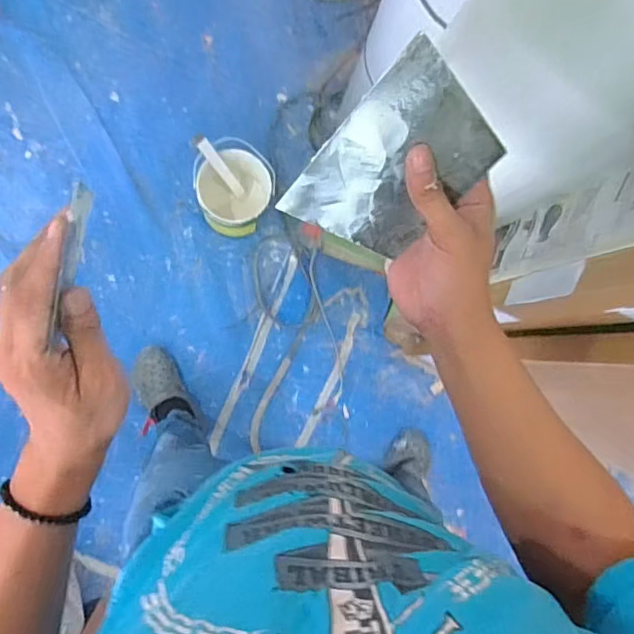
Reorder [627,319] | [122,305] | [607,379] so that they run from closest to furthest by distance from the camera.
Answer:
[627,319], [122,305], [607,379]

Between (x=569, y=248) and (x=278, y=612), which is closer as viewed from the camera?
(x=278, y=612)

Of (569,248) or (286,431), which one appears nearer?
(569,248)

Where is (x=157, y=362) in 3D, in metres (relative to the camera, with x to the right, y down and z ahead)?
(-0.395, 0.113, 1.364)

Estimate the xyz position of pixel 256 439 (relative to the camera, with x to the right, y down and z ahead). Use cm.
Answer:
(-15.7, 31.8, 143.2)

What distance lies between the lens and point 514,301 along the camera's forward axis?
0.772 metres

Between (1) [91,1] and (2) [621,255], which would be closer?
(2) [621,255]

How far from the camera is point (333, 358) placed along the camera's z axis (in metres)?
1.473

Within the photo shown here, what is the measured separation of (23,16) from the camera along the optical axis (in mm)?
1397

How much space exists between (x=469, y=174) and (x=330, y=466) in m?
0.240

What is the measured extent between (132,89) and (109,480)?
1006mm

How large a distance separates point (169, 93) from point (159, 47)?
0.120 m

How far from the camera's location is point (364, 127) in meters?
0.359

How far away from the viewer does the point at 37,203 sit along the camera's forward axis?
4.594 feet

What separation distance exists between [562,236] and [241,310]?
921mm

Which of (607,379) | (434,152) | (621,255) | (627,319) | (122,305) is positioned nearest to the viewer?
(434,152)

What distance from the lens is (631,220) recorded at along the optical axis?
1.844ft

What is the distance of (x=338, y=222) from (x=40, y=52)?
1.372 m

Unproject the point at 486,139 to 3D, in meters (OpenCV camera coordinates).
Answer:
(0.112, -0.116, 0.361)

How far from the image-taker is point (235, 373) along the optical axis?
144.5cm

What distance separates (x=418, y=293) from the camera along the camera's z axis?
39.7 cm

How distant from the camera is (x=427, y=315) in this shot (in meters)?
0.394

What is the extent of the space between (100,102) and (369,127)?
1.288 m
